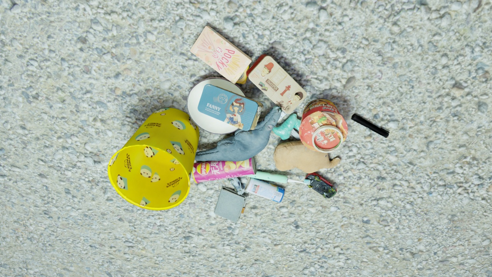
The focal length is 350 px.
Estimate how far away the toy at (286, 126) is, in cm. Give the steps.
Edge pixels: (273, 132), (296, 114)
Actual size across the line of sight ≈ 9.2 cm
Size in the image = √((296 - 273)² + (132 - 114)²) = 29 px
Depth = focal length × actual size / size in the image = 350 × 9.2 / 29 = 111.0 cm
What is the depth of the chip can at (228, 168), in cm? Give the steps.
Edge pixels: (192, 173), (255, 164)
Actual size across the line of sight ≈ 21.6 cm
Size in the image = √((255 - 192)² + (173 - 164)²) = 64 px
Depth = focal length × actual size / size in the image = 350 × 21.6 / 64 = 118.1 cm
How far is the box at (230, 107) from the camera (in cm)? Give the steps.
Edge pixels: (200, 97), (258, 119)
Actual size across the line of sight ≈ 17.3 cm
Size in the image = √((258 - 200)² + (119 - 97)²) = 62 px
Depth = focal length × actual size / size in the image = 350 × 17.3 / 62 = 97.7 cm
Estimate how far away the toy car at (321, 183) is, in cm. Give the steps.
Edge pixels: (306, 175), (335, 194)
Actual size across the line of sight ≈ 11.9 cm
Size in the image = √((335 - 306)² + (194 - 175)²) = 35 px
Depth = focal length × actual size / size in the image = 350 × 11.9 / 35 = 119.0 cm
